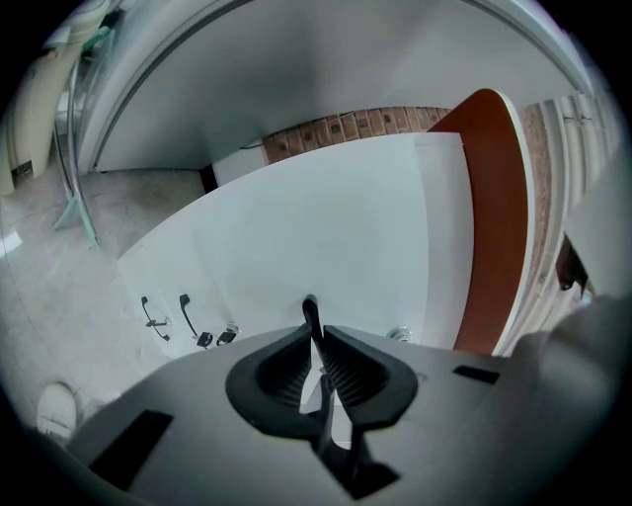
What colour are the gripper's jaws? The gripper's jaws are black.
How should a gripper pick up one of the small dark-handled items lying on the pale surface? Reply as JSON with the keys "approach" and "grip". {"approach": "come down slowly from above and line the jaws up across the narrow handle", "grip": "close gently until the handle is held firmly, then lift straight up"}
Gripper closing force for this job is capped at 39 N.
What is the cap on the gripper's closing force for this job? The closing force is capped at 39 N.
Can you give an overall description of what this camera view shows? A wide fisheye view looks past a dark gripper towards a large, smooth, pale surface with a few small items near its lower edge. A reddish-brown panel with a pale rim stands on the right, and a grey floor can be seen on the left. The corners of the picture are dark.
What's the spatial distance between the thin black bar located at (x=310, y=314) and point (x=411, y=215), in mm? 101 millimeters
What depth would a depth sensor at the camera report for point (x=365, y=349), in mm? 67 millimeters
